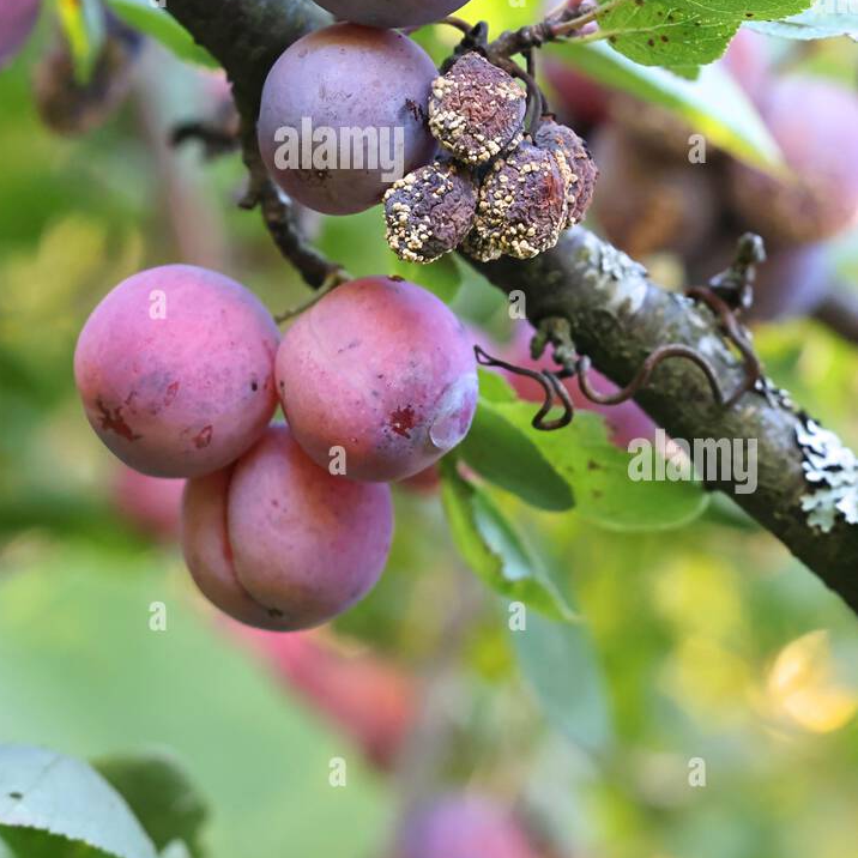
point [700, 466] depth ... 0.467 meters.
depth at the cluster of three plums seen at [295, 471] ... 0.455 meters.
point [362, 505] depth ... 0.460 meters.
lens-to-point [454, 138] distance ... 0.409 meters.
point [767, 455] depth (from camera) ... 0.466 meters.
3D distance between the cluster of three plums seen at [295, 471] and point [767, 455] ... 0.087 meters.
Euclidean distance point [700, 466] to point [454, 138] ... 0.095 meters.
